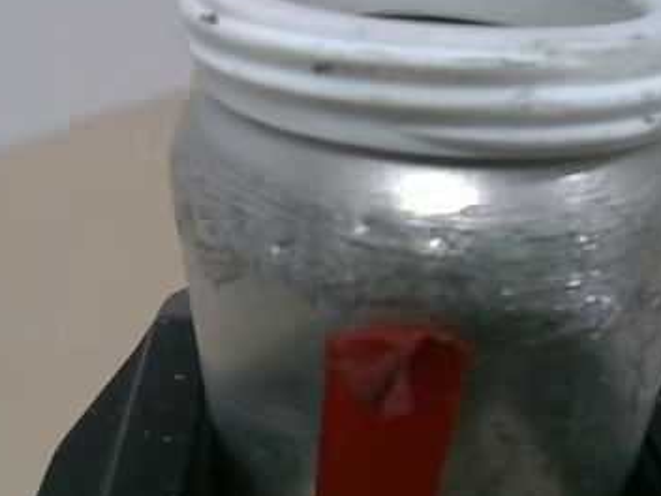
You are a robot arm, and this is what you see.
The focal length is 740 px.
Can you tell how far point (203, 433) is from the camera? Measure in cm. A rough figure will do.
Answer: 6 centimetres
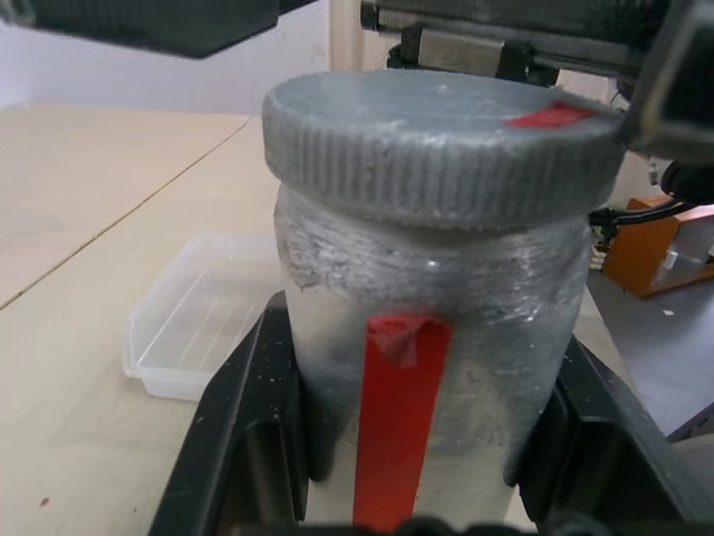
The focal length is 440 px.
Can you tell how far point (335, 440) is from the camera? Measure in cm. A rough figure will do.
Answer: 7 centimetres
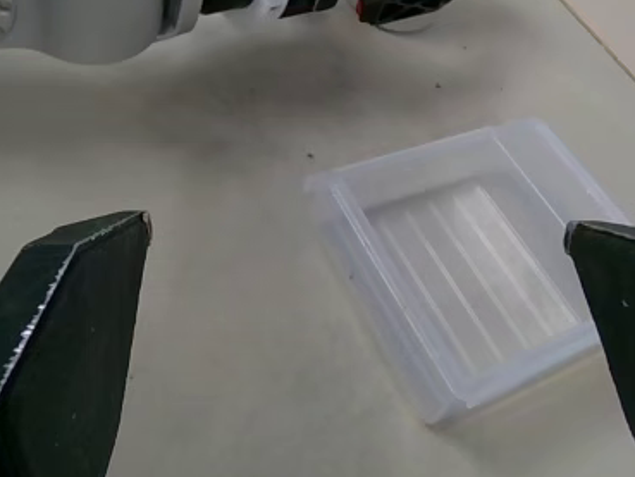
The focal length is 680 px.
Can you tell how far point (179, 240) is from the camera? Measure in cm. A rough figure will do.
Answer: 26 centimetres
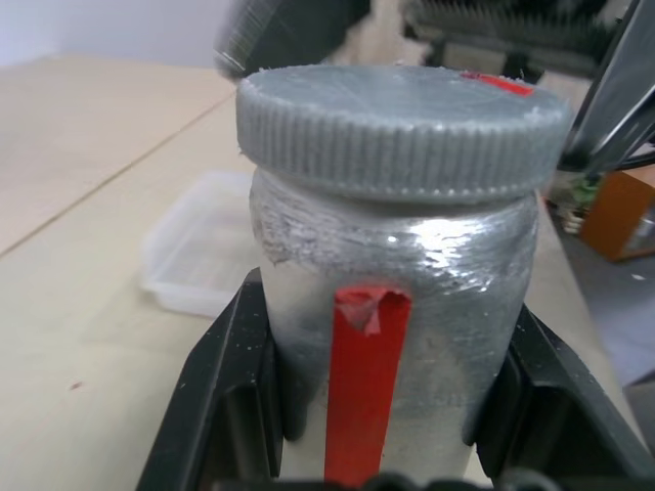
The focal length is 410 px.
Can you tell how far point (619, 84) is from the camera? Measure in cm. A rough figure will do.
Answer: 6 centimetres
